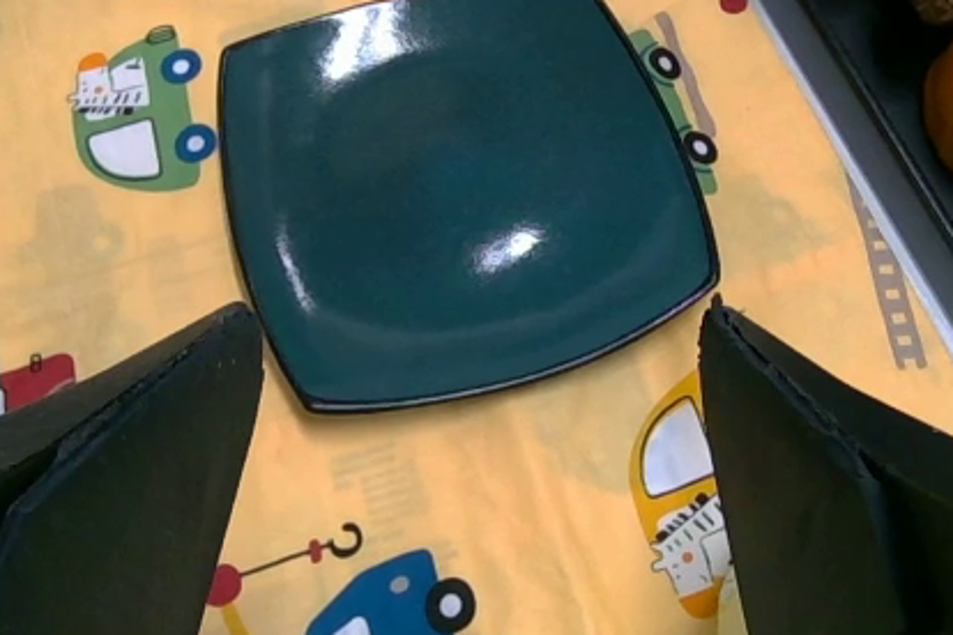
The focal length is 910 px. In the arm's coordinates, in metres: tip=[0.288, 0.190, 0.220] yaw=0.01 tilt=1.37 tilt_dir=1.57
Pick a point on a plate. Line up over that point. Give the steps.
Plate: pixel (461, 180)
Going straight down, the gripper lands at: (466, 529)
Error right in the image ≈ -0.007 m
Error up in the image ≈ 0.132 m
Image right, in the arm's axes = (cos(yaw), sin(yaw)) = (cos(0.01), sin(0.01)) = (1.000, 0.010)
Image up, in the arm's axes = (-sin(yaw), cos(yaw)) = (-0.010, 1.000)
Move = error right * image right + error up * image up = -0.007 * (1.000, 0.010) + 0.132 * (-0.010, 1.000) = (-0.008, 0.132) m
New position = tip + move = (0.288, 0.190) + (-0.008, 0.132) = (0.280, 0.322) m
Length of the move = sqrt((-0.008)^2 + 0.132^2) = 0.132 m
Already lined up (within 0.02 m)? 0.132 >= 0.02, so no
